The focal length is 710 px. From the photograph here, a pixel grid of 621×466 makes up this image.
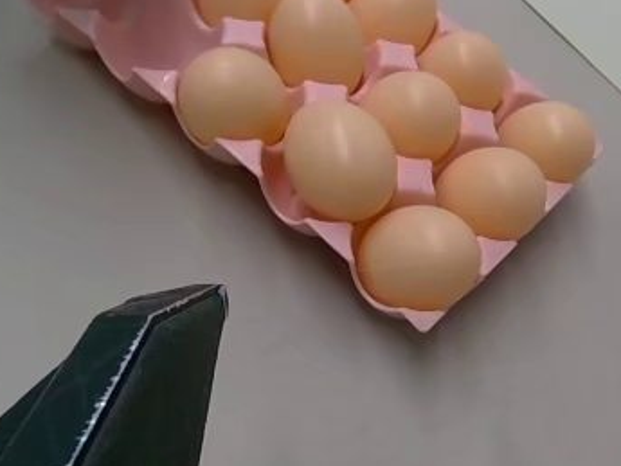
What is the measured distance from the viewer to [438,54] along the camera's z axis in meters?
0.304

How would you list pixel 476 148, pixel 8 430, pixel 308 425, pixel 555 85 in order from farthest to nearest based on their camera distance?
pixel 555 85 → pixel 476 148 → pixel 308 425 → pixel 8 430

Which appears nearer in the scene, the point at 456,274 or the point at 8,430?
the point at 8,430

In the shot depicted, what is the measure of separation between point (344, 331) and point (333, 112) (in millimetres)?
79

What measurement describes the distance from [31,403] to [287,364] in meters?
0.184

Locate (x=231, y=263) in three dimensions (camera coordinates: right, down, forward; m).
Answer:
(-0.029, 0.012, 0.271)

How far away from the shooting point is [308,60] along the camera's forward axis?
289mm

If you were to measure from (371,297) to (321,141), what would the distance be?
0.187ft

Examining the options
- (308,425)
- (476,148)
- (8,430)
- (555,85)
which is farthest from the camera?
(555,85)

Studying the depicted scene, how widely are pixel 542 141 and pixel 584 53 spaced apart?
0.472 ft

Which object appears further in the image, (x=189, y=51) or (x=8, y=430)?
(x=189, y=51)

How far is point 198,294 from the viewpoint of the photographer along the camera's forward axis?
0.095 metres

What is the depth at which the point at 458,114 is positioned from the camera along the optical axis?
278 millimetres

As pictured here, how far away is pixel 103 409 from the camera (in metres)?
0.064

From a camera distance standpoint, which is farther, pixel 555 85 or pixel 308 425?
pixel 555 85

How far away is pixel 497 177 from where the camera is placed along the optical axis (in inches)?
10.27

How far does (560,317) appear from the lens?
0.903ft

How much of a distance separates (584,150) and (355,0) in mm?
122

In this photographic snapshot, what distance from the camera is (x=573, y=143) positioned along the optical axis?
283 millimetres

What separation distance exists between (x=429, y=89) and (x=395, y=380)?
0.113 m

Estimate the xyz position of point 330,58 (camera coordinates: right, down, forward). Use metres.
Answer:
(0.009, -0.070, 0.290)

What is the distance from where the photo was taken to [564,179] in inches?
11.24

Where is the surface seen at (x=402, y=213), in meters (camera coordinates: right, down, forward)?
(0.032, -0.007, 0.247)
